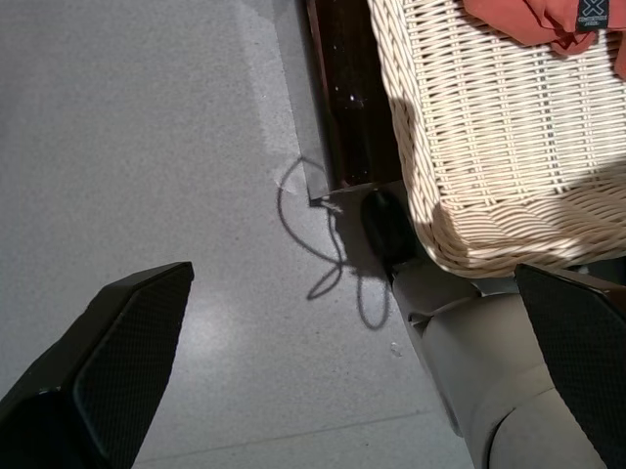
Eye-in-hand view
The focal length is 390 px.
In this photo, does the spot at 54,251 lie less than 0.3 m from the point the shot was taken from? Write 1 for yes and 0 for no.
0
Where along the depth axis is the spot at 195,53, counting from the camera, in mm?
492 mm.
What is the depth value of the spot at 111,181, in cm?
52.2 cm.
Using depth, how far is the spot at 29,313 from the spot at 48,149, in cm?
23.9 cm.
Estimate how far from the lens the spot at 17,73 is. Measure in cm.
52.5 cm.
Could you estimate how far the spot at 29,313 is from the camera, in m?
0.555 m.
